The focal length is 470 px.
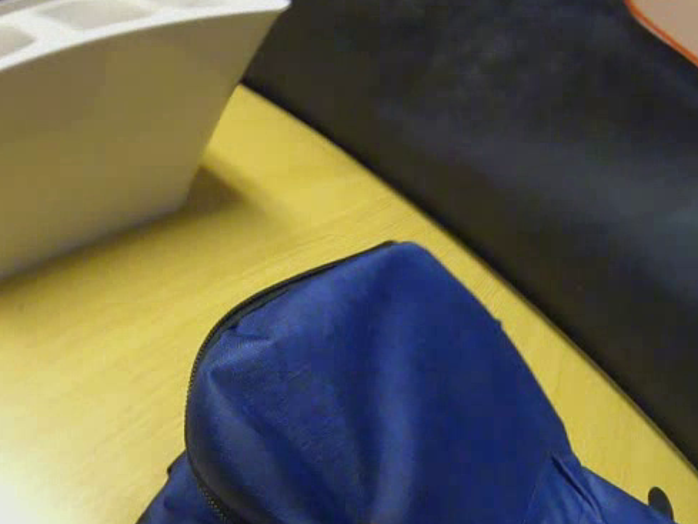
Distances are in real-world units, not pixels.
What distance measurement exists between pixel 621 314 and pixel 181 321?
1.510ft

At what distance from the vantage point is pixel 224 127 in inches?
19.93

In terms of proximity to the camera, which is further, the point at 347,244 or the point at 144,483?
the point at 347,244

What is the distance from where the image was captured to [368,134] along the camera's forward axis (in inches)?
21.71

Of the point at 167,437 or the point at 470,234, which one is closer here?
the point at 167,437

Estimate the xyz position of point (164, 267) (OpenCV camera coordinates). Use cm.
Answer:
(-12.7, 0.0, 29.9)

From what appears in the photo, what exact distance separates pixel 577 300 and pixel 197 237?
0.416 m

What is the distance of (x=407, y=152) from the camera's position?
53.6cm

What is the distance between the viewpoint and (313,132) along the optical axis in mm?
590

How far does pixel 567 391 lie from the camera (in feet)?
1.277

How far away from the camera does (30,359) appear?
200 millimetres

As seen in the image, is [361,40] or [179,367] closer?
[179,367]

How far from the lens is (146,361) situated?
235 mm

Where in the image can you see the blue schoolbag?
(373,394)

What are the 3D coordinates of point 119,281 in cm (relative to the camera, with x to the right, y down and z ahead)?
(-14.8, 0.9, 27.0)

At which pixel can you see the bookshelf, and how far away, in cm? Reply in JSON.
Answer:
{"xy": [56, 139], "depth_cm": 20.0}

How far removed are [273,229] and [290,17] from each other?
34.5cm

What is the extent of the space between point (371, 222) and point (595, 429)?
33.4 cm

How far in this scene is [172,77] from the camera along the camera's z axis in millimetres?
236
